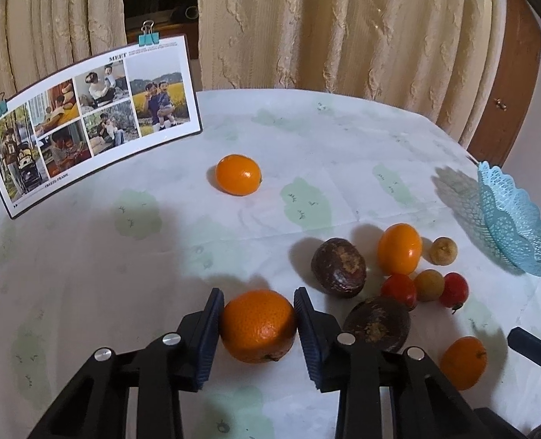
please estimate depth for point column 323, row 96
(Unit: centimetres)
39.4 centimetres

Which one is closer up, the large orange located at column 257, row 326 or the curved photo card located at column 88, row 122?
the large orange

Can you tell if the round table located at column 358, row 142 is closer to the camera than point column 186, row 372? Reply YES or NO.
NO

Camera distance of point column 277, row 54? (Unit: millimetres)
462 millimetres

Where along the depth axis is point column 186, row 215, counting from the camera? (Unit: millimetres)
189 millimetres

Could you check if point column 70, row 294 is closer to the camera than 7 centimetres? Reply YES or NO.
NO

